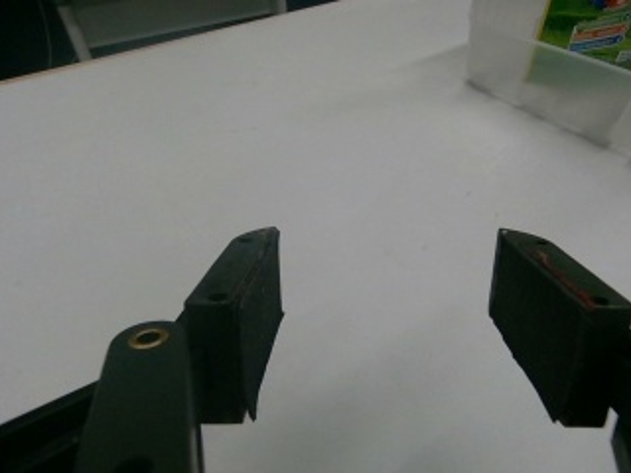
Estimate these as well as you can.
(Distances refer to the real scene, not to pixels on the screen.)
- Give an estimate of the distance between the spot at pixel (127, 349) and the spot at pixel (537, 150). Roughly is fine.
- 29 cm
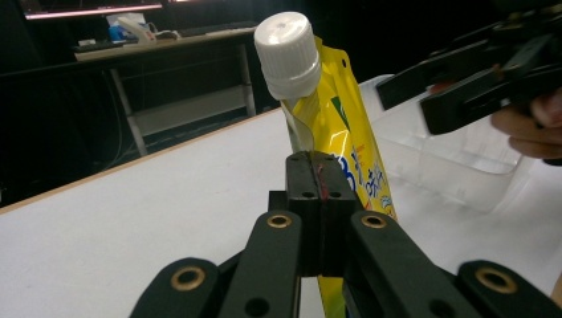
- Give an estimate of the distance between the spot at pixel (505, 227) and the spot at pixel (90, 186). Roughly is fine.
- 54 cm
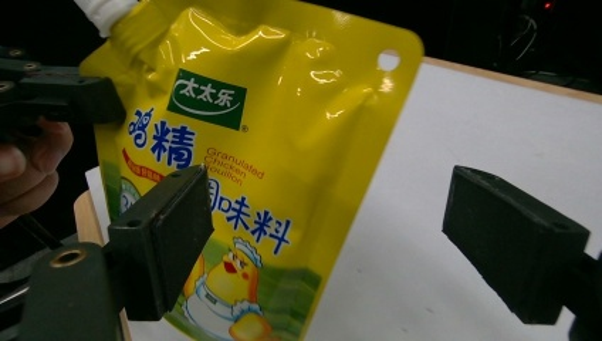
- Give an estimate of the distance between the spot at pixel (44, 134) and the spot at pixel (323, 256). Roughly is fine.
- 18 cm
